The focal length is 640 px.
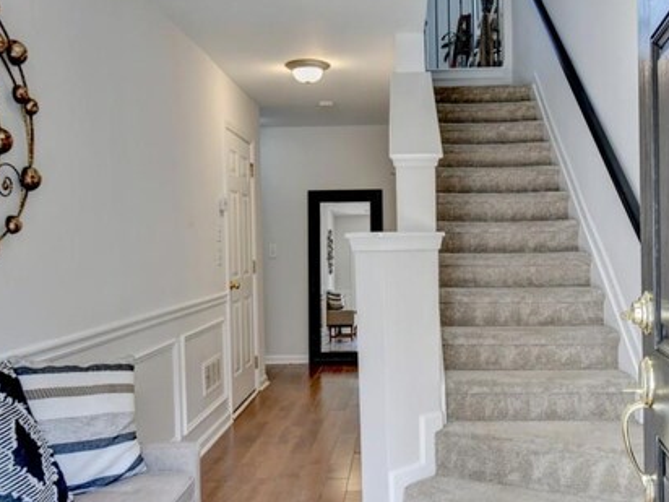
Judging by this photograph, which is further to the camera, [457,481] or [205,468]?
[205,468]

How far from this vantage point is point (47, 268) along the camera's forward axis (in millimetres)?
2236

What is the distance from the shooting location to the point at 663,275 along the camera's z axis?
96 centimetres

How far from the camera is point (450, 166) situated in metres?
4.32

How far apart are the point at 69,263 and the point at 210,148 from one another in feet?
6.62

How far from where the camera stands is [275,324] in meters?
6.60

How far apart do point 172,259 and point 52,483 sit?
1916mm

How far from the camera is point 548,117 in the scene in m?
4.53

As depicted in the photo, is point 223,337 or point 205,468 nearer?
point 205,468

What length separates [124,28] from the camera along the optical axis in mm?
2917

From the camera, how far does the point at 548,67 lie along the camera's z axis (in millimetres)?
4633

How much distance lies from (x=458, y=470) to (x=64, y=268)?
1.73m

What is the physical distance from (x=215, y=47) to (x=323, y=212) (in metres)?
2.82

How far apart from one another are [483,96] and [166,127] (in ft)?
8.97

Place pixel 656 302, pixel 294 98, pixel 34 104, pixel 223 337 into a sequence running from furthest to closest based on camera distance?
pixel 294 98 > pixel 223 337 > pixel 34 104 > pixel 656 302

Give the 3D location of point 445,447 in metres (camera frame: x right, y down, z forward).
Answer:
(0.46, 0.82, 2.62)

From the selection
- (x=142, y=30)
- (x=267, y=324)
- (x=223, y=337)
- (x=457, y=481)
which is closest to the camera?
(x=457, y=481)

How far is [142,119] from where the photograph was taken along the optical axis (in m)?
3.11

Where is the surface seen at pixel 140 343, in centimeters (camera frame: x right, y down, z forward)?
(-90, 43, 302)

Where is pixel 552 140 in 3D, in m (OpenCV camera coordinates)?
(1.52, -0.77, 4.35)

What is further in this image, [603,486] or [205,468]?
[205,468]

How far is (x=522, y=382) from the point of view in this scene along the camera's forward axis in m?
2.74

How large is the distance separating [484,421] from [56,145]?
6.66ft
